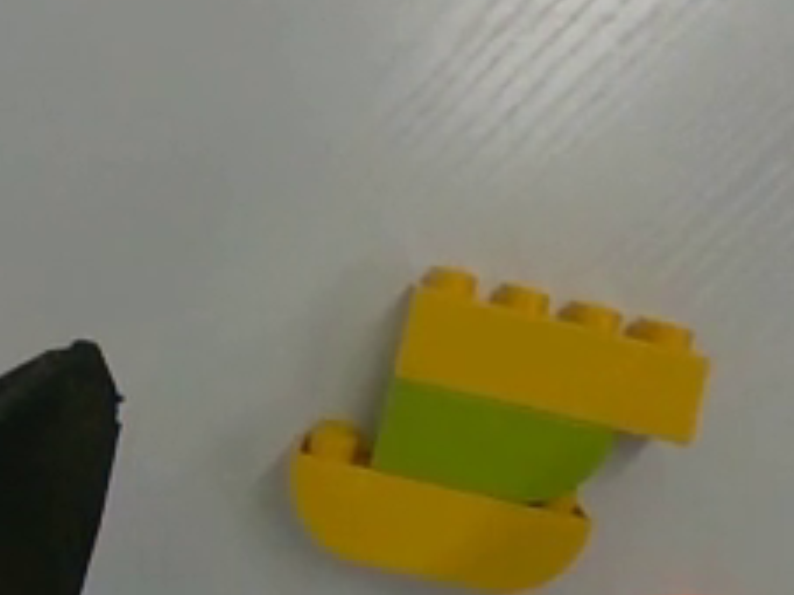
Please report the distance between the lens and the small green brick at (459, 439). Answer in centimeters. Close to 28.1 centimeters.
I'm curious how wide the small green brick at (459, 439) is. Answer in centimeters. Looks like 1.9 centimeters.
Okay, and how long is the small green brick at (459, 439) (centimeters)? About 4.5 centimeters.
